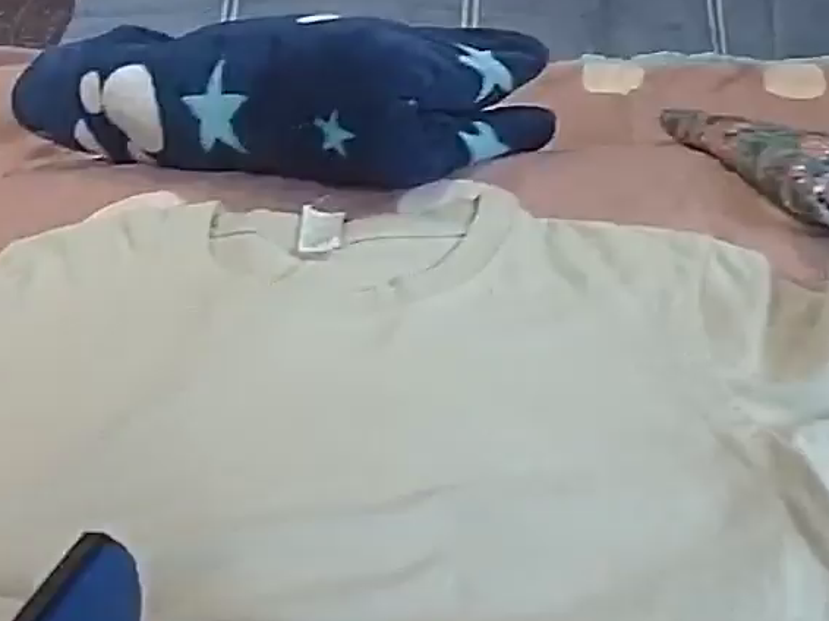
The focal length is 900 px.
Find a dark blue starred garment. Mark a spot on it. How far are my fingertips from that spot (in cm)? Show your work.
Where the fingertips would meet: at (514, 528), depth: about 12.9 cm
Dark blue starred garment: at (336, 101), depth: about 49.6 cm
Forward = object depth - fingertip depth = 49.6 - 12.9 = 36.7 cm
Right of the fingertips: about -9.7 cm
Down from the fingertips: about -13.7 cm
Total distance = sqrt(forward^2 + right^2 + down^2) = sqrt(36.7^2 + (-9.7)^2 + (-13.7)^2) = 40.4 cm
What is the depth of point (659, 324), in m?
0.40
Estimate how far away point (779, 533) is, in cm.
28.3
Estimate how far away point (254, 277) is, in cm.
44.2
